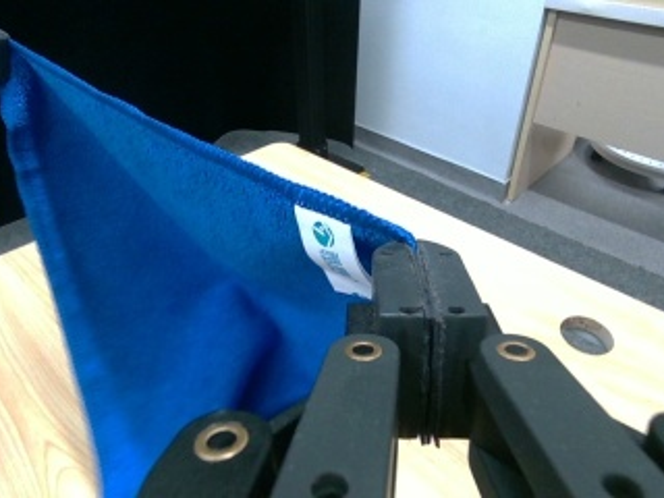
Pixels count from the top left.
> Note to self: check how much farther the point at (x=422, y=148) is from the camera than the point at (x=606, y=355).
about 1.45 m
> I'd like the distance from the camera to the point at (x=644, y=173).
about 1.65 m
> Next, the distance between the point at (x=430, y=401) and the point at (x=606, y=355).
about 0.40 m
> Next: depth of the point at (x=656, y=258) minus depth of the point at (x=430, y=401).
about 1.29 m
> Of the two, the point at (x=463, y=148) and the point at (x=488, y=389), which is closest to the camera?
the point at (x=488, y=389)
> What's the 3D distance the point at (x=644, y=173) to the point at (x=656, y=258)?
about 0.47 m
